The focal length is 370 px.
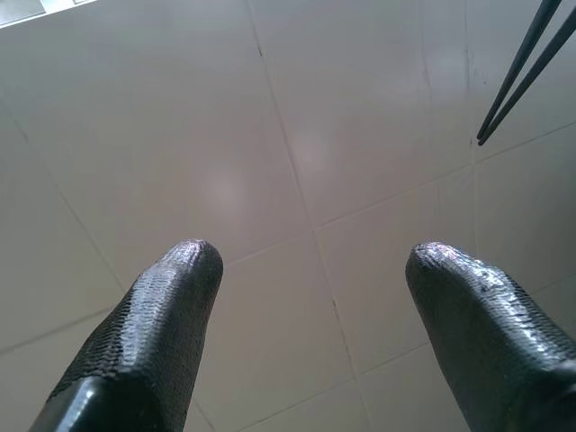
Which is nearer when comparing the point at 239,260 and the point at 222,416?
the point at 239,260

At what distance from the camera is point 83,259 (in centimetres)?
32.9

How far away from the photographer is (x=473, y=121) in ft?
1.249

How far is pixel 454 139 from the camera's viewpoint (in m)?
0.384

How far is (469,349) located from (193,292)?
57mm

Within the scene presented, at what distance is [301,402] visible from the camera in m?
0.483

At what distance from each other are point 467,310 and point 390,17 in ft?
1.025

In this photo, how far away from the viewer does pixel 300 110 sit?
1.073 feet

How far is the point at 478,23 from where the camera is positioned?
0.339m

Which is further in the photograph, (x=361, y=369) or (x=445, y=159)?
(x=361, y=369)

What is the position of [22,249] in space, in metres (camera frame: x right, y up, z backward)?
(-0.231, -0.031, -0.312)

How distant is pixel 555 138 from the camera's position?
0.418 m

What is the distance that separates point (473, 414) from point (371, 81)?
1.018ft

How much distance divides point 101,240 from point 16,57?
0.503 ft

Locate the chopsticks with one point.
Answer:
[513, 75]

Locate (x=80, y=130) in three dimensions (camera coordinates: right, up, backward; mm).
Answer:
(-166, 67, -287)

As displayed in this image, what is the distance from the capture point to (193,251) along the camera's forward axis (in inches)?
3.51

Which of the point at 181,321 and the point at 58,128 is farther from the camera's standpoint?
the point at 58,128
